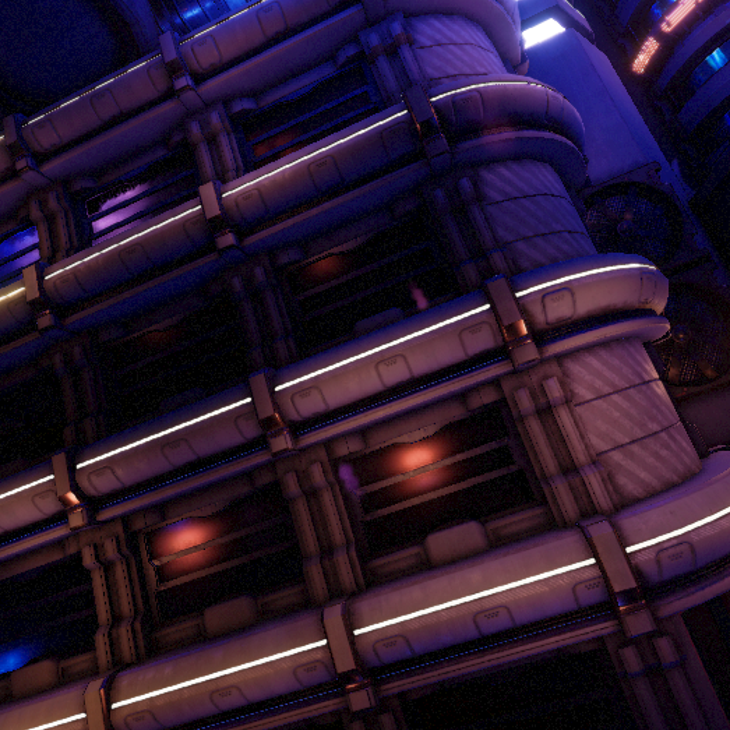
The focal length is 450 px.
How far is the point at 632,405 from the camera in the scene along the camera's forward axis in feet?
28.2

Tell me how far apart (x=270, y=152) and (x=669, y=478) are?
1177 cm

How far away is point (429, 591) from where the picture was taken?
764cm

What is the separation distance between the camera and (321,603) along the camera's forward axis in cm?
863

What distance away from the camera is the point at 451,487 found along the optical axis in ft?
29.4

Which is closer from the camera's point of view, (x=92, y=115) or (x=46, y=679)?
(x=46, y=679)

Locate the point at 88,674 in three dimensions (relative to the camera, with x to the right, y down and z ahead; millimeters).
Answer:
(-6032, 6811, 9978)

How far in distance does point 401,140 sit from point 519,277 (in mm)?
3977

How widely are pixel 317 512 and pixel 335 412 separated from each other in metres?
2.16

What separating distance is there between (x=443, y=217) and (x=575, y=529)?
22.3 feet

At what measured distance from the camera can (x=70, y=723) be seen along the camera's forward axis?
876 cm

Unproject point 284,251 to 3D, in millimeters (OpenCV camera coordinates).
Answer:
(-1889, -2654, 10765)

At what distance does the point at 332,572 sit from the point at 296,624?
110 centimetres

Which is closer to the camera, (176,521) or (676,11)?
(176,521)

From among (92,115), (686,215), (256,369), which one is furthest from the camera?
(686,215)

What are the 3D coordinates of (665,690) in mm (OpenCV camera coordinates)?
(5079, 5509, 7142)

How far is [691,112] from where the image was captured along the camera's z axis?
22.3 meters

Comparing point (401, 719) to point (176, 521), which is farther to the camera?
point (176, 521)

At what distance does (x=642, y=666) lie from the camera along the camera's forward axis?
23.2 feet

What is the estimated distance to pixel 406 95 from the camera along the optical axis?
31.3 ft

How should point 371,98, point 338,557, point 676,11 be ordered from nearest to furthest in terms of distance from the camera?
1. point 338,557
2. point 371,98
3. point 676,11

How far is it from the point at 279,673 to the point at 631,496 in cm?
715

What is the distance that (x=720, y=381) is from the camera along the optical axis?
14.0 metres
